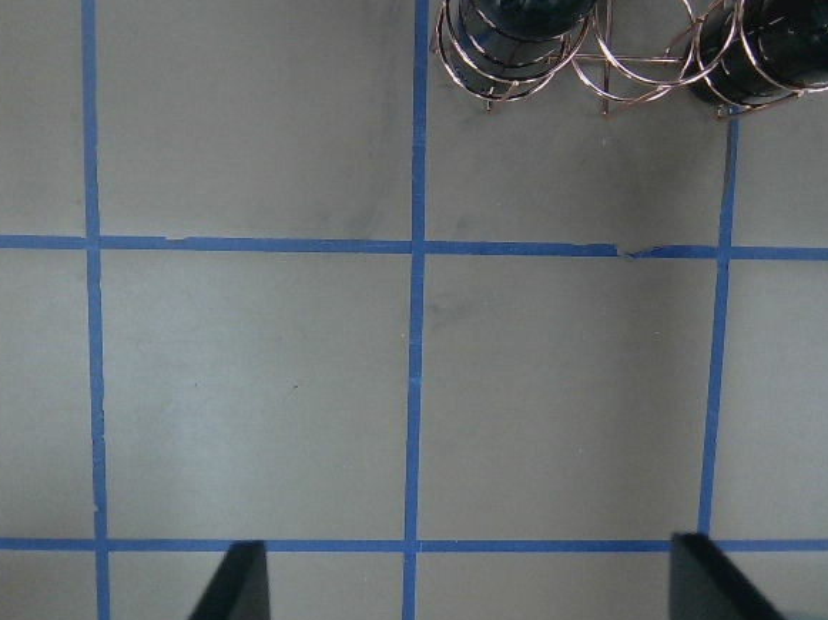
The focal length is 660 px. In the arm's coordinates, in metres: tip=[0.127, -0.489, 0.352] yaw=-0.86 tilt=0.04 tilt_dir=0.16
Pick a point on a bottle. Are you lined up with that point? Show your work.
Bottle: at (805, 19)
Going straight down, the gripper lands at: (421, 358)
Gap right in the picture ~ 0.210 m
Gap up in the picture ~ 0.203 m
Picture right, in the arm's axes = (cos(yaw), sin(yaw)) = (cos(-0.86), sin(-0.86)) = (0.652, -0.758)
Picture up, in the arm's axes = (-sin(yaw), cos(yaw)) = (0.758, 0.652)
Move = gap right * picture right + gap up * picture up = 0.210 * (0.652, -0.758) + 0.203 * (0.758, 0.652) = (0.291, -0.027) m
Target = tip + move = (0.127, -0.489) + (0.291, -0.027) = (0.418, -0.516) m
Length of the move = sqrt(0.291**2 + (-0.027)**2) = 0.292 m
Lined up (within 0.02 m)? 0.292 >= 0.02, so no
